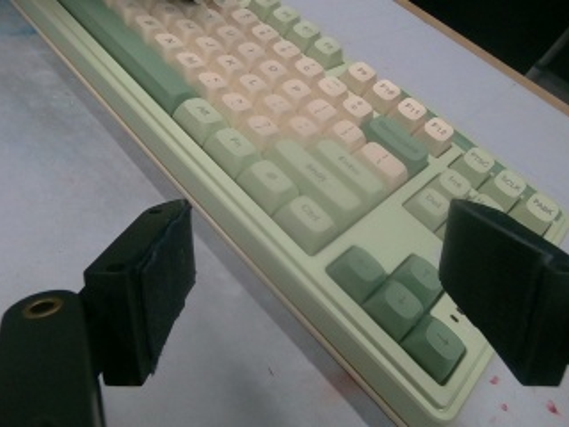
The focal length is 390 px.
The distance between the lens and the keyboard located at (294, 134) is 7.3 inches.
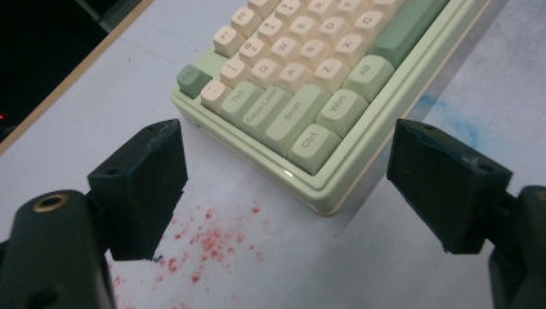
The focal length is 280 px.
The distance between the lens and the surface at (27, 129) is 14.9 inches.
